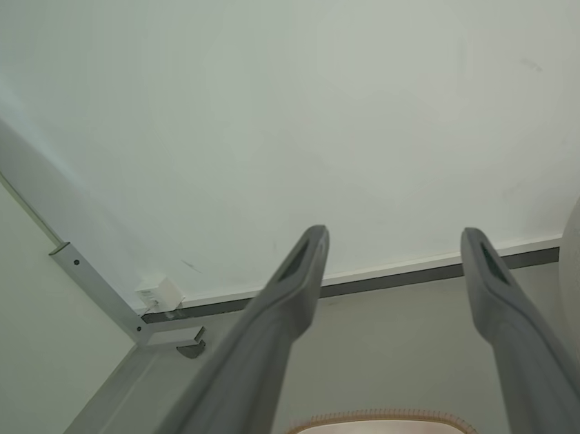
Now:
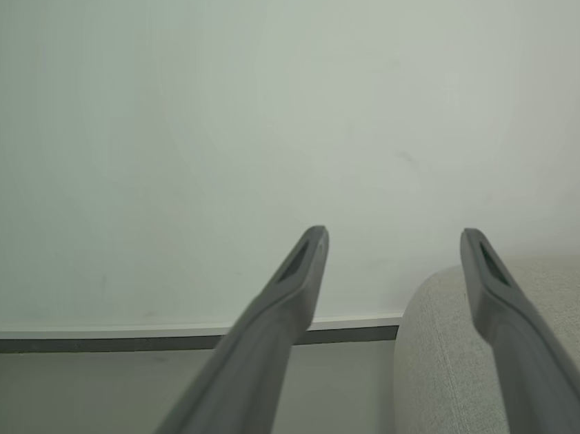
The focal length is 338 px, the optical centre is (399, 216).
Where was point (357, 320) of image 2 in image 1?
[504, 249]
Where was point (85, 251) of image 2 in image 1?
[260, 224]
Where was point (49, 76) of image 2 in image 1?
[193, 79]
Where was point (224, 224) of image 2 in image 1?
[362, 177]
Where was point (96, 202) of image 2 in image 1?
[257, 181]
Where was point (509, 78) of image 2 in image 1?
out of view
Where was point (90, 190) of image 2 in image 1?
[250, 171]
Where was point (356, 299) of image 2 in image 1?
[499, 228]
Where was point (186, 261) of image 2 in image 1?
[338, 217]
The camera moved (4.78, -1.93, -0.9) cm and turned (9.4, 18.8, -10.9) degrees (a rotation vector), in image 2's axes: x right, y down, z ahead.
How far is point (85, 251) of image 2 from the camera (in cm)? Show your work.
Same point in image 1: (260, 224)
Lens distortion: too large to triangulate
Estimated depth ~ 64.2 cm
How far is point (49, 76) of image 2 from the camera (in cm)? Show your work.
Same point in image 1: (193, 79)
Lens distortion: too large to triangulate
Estimated depth ~ 52.0 cm
